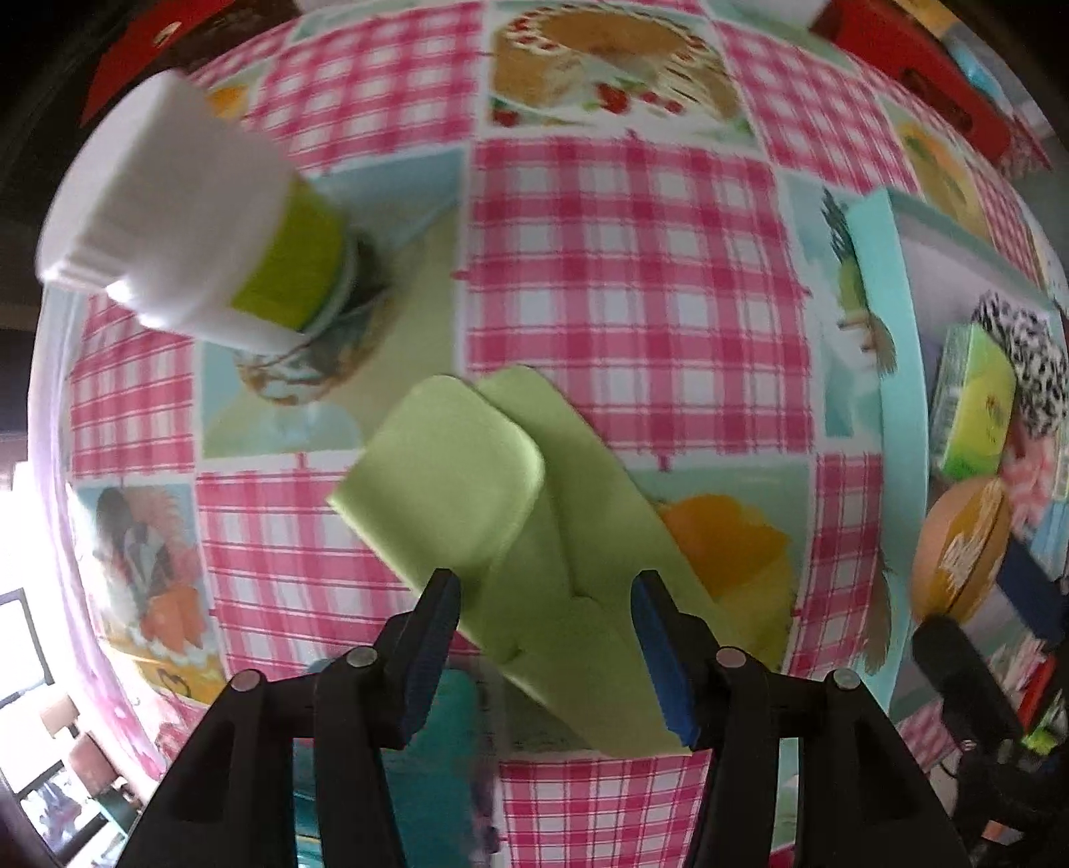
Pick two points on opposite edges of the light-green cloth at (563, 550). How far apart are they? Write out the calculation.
Real span ≈ 7.2 cm
Opposite edges: (477, 644), (630, 479)
Span in pixels = √((630 − 477)² + (644 − 479)²) = 225 px
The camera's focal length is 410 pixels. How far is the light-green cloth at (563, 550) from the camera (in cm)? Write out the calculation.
Depth = focal length × real span / span in pixels = 410 × 7.2 / 225 = 13.1 cm
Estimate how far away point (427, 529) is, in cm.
12.5
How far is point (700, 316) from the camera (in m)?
0.125
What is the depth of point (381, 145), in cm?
11.7
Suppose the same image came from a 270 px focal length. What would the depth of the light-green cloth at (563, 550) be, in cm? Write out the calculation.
Depth = focal length × real span / span in pixels = 270 × 7.2 / 225 = 8.6 cm
